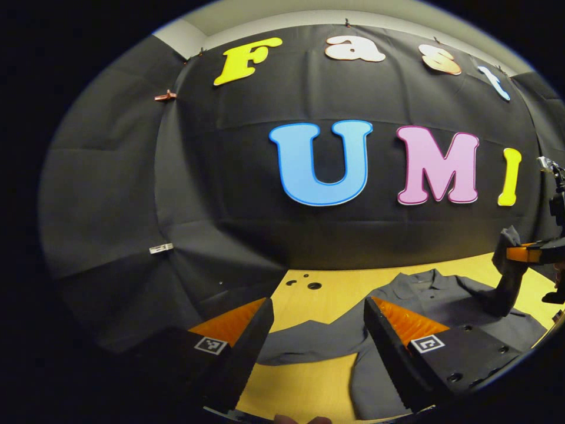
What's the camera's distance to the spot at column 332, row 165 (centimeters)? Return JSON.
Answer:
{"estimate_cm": 59}
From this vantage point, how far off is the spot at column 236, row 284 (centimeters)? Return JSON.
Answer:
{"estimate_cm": 77}
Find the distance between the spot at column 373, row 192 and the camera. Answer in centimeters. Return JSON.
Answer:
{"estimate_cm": 58}
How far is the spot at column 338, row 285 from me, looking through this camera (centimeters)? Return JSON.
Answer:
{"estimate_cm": 62}
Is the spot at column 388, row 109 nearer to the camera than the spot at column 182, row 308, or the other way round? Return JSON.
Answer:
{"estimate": "spot at column 388, row 109"}
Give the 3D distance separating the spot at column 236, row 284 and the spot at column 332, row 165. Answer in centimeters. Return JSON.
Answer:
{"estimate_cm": 68}
